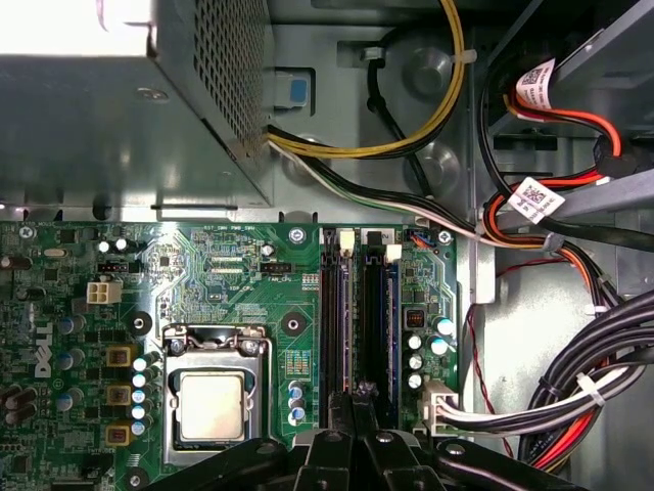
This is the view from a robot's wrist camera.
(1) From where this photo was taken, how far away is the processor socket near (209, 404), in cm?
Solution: 19.0 cm
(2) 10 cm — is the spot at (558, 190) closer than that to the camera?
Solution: no
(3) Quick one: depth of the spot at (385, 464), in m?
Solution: 0.092 m
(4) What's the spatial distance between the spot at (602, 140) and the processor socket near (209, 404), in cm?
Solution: 19.3 cm
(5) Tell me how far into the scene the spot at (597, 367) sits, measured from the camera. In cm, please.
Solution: 15.1 cm
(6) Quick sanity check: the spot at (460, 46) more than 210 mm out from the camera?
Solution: no
